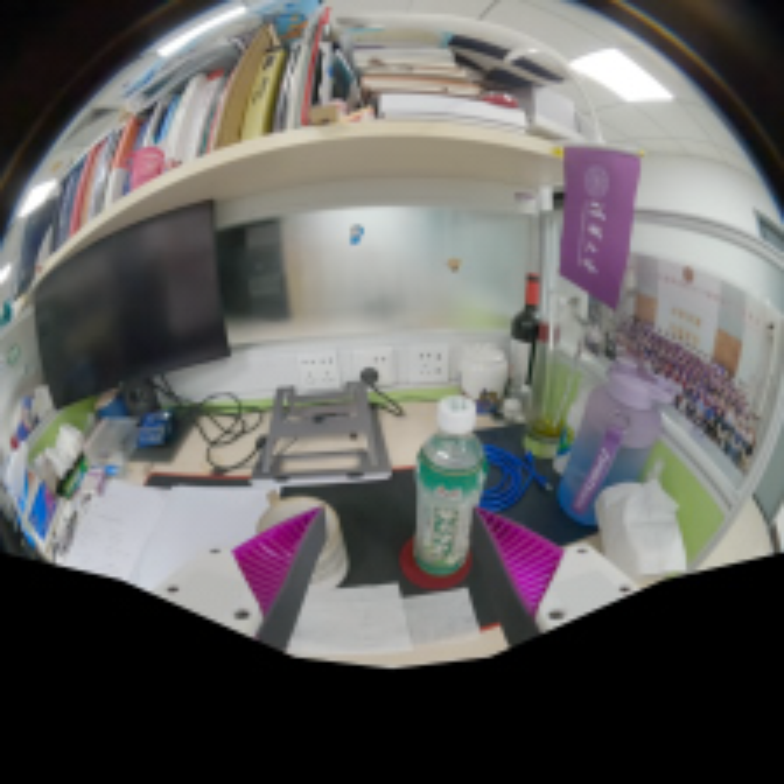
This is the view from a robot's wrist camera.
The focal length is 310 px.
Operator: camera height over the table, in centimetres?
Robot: 33.2
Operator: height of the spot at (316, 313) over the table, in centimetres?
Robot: 19.6
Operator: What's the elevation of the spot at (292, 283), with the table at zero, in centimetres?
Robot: 26.5
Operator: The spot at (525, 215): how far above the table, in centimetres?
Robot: 40.5
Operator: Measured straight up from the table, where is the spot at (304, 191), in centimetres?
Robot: 44.9
